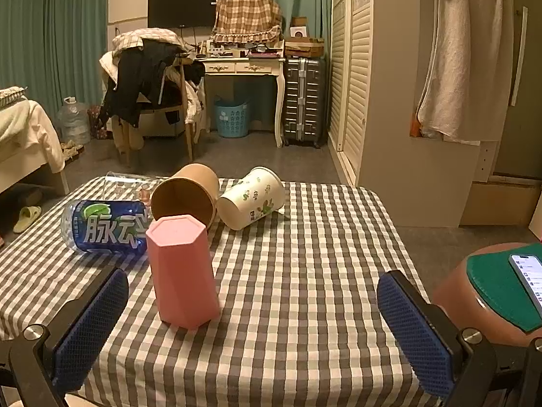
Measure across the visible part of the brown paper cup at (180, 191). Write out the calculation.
Real size ≈ 8.5 cm
Opposite edges: (155, 187), (217, 198)
Size in the image = √((217 - 155)² + (198 - 187)²) = 63 px
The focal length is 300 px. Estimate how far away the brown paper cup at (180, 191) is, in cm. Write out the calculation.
Depth = focal length × real size / size in the image = 300 × 8.5 / 63 = 40.5 cm
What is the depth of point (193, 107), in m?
1.93
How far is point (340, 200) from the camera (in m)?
0.50
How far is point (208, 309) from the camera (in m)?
0.26
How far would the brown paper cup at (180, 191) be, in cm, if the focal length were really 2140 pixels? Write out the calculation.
Depth = focal length × real size / size in the image = 2140 × 8.5 / 63 = 288.7 cm
